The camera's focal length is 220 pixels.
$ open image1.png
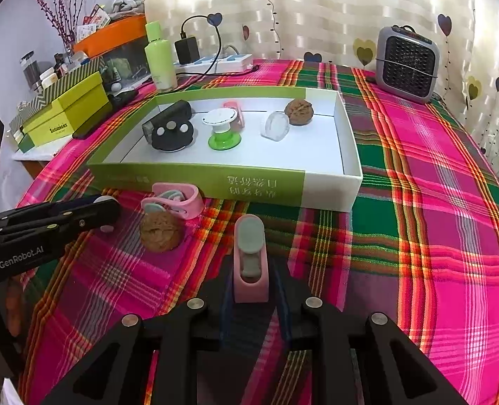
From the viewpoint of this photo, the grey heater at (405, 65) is 23.7 cm away.
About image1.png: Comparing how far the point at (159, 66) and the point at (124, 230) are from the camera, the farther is the point at (159, 66).
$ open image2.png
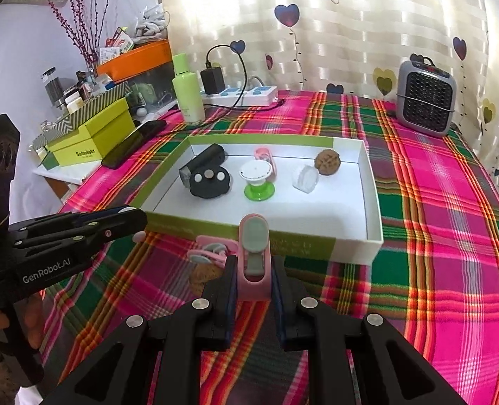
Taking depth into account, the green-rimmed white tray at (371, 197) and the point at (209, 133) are 29.0 cm apart.
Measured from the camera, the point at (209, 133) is 37.1 cm away.
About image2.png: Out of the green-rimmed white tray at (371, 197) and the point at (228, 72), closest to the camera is the green-rimmed white tray at (371, 197).
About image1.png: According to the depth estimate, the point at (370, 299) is 10.4 cm from the camera.
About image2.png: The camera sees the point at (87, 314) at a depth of 15.6 cm.
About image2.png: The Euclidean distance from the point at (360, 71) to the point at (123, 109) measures 60.4 cm.
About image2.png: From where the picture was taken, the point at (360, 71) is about 42.2 cm away.
